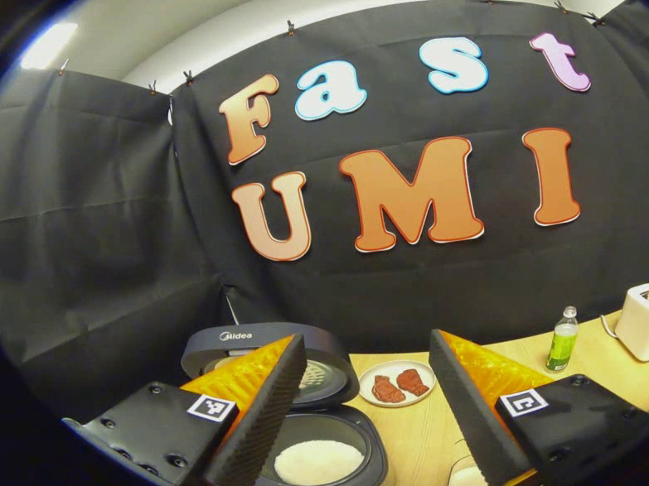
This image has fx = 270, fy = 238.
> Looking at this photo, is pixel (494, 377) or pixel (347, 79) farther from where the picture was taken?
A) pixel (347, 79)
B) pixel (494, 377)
A)
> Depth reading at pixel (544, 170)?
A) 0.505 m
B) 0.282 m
A)
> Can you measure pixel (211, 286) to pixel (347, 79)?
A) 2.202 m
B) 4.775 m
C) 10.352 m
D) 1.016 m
D)
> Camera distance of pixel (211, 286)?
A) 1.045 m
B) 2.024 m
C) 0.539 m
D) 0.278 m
A)
